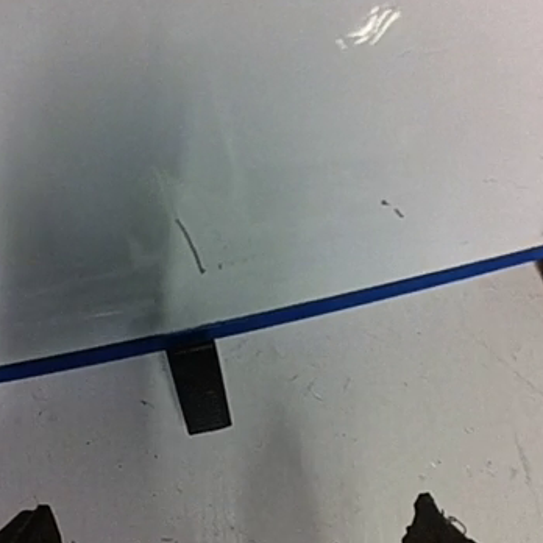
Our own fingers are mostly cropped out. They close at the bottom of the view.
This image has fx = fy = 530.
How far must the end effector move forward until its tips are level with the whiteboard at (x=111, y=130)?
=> 5.0 cm in the pointing direction.
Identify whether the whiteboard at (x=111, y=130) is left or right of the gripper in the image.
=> Left for the whiteboard at (x=111, y=130).
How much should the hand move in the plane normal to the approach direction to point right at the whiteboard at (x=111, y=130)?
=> You'd move 2.7 cm to the left and 6.7 cm up.
